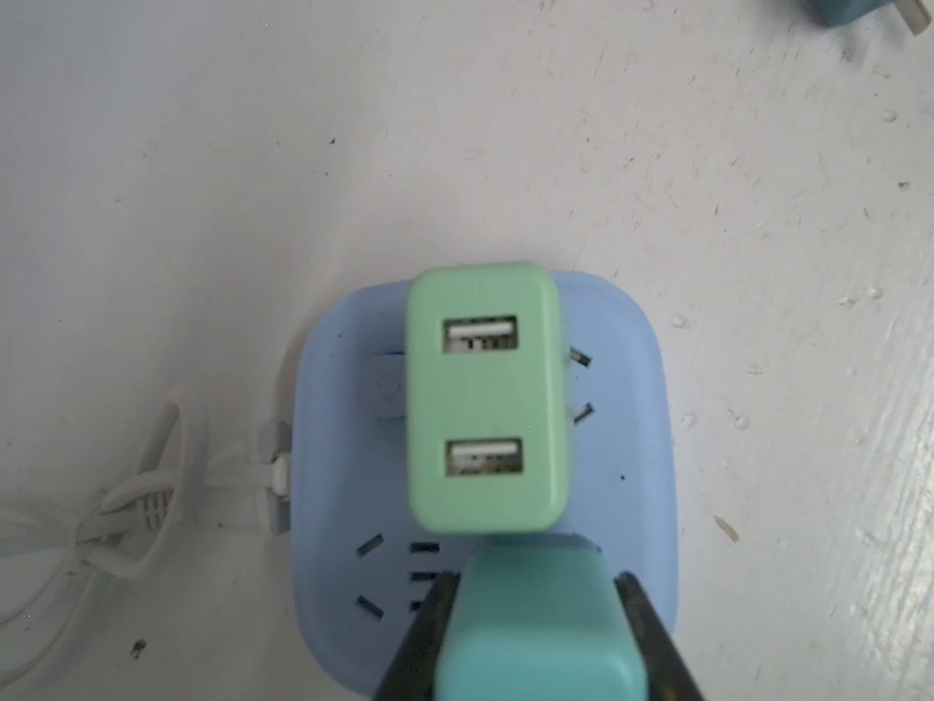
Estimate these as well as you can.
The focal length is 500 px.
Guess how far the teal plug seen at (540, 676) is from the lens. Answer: 6.0 cm
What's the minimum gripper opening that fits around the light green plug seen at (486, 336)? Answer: 2.6 cm
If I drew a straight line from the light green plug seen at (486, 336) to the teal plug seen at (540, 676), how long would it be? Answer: 4.4 cm
